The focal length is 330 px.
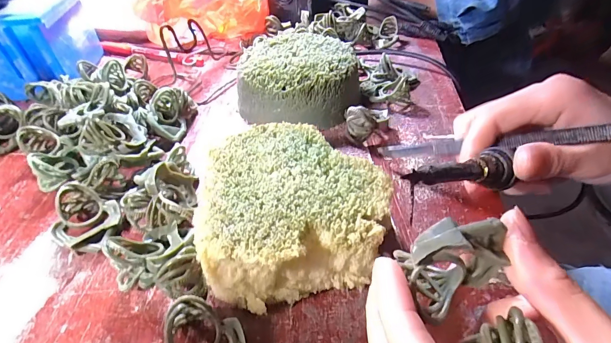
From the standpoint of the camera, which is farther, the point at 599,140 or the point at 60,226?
the point at 60,226

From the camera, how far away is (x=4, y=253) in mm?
196

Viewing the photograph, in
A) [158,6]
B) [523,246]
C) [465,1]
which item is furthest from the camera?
[465,1]

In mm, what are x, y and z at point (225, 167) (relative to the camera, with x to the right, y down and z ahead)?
(-44, -2, 181)

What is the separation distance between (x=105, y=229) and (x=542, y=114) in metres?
0.256

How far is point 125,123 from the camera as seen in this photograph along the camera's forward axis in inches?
9.70

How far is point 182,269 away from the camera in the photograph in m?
0.160

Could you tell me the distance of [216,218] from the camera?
15.5 centimetres

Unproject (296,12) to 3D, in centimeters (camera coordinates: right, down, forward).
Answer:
(-1.1, -20.1, 41.2)

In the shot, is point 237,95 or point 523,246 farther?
point 237,95

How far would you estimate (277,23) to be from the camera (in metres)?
0.397

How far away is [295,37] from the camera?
303 millimetres

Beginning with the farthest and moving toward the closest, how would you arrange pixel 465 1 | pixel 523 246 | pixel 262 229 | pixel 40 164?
pixel 465 1, pixel 40 164, pixel 262 229, pixel 523 246

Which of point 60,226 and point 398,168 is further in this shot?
point 398,168

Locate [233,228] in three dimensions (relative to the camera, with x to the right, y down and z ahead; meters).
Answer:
(-0.033, 0.026, 0.151)

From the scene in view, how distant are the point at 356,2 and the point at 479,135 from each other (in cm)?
30.3

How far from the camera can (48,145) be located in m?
0.264

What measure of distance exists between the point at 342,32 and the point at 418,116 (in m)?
0.157

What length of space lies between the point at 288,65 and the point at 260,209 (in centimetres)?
14.5

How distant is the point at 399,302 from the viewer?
10.7cm

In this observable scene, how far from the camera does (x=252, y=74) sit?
0.261m

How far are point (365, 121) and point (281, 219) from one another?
126 millimetres

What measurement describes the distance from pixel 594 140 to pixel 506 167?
0.050 m
